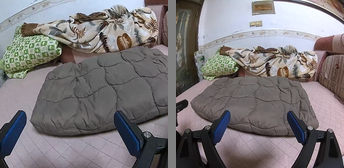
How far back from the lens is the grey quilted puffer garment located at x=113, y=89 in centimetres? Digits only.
27.1

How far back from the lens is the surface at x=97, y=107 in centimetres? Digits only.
24.9

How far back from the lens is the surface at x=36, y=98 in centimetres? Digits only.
47.7

